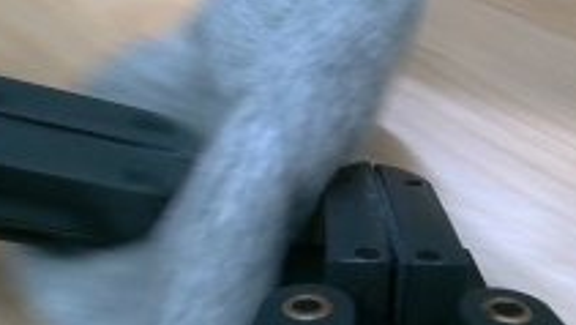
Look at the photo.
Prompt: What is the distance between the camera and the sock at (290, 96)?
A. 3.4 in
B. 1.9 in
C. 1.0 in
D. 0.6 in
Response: A. 3.4 in

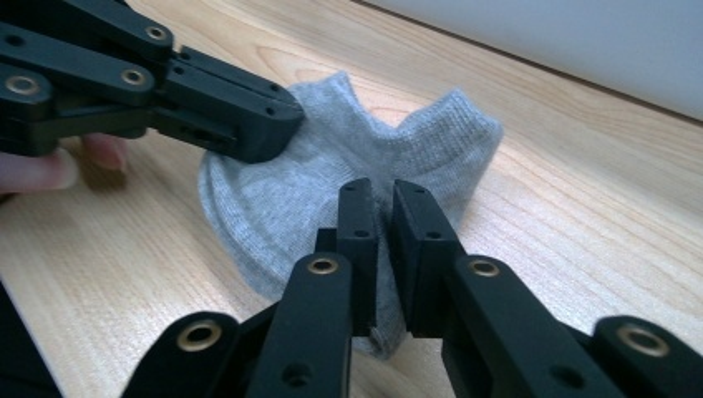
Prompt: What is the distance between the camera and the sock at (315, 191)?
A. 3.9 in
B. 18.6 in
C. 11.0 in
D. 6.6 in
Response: A. 3.9 in

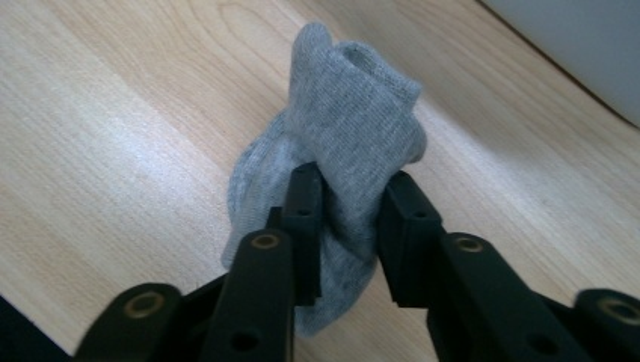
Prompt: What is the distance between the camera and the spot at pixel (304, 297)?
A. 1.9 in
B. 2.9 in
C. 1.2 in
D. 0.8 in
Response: B. 2.9 in

